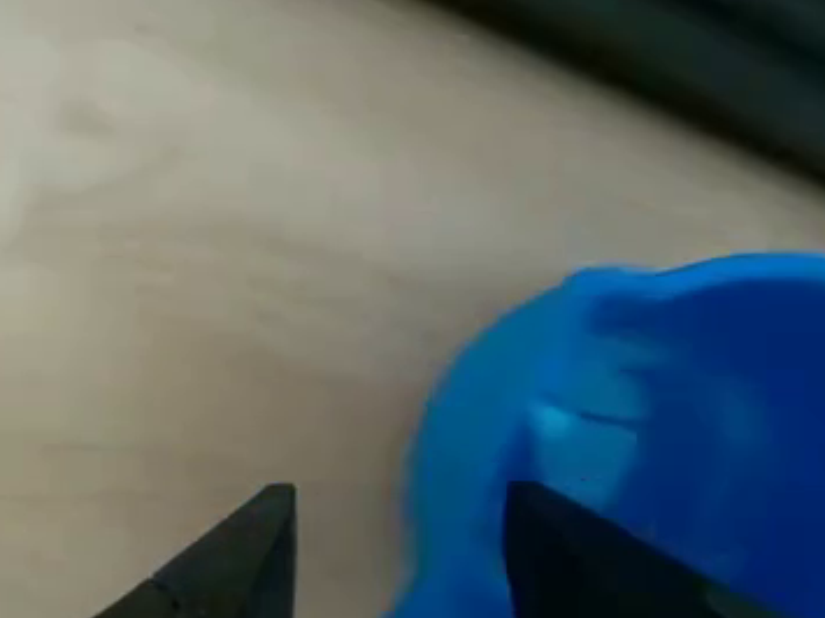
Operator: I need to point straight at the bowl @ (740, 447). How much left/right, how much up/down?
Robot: right by 5.5 cm, then up by 0.5 cm
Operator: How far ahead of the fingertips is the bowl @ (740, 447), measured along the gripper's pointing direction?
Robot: about 1.1 cm
